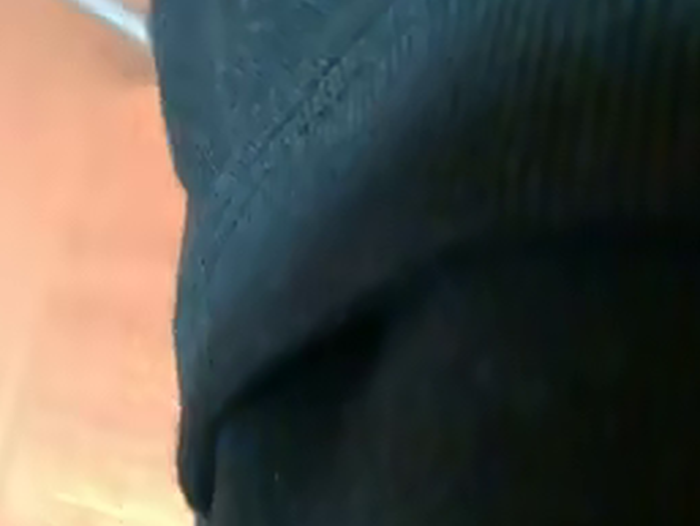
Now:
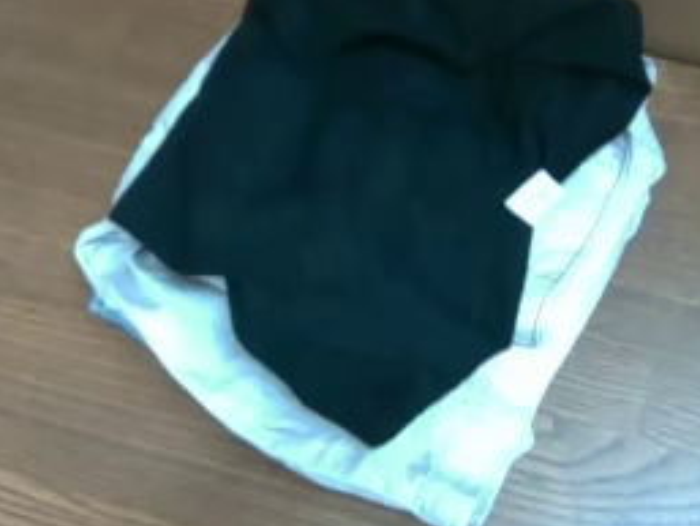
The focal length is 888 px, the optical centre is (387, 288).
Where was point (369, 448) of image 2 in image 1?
out of view
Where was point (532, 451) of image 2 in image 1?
out of view
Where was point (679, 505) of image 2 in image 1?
out of view
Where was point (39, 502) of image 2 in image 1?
out of view
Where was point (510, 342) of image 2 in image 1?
out of view
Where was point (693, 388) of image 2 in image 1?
out of view
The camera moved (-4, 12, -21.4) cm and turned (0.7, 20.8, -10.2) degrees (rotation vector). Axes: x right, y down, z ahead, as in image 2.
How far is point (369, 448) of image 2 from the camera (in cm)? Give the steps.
Match in image 1: out of view, so can't triangulate
Estimated depth ≈ 44.9 cm
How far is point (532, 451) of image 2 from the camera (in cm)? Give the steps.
Match in image 1: out of view, so can't triangulate
Estimated depth ≈ 50.8 cm
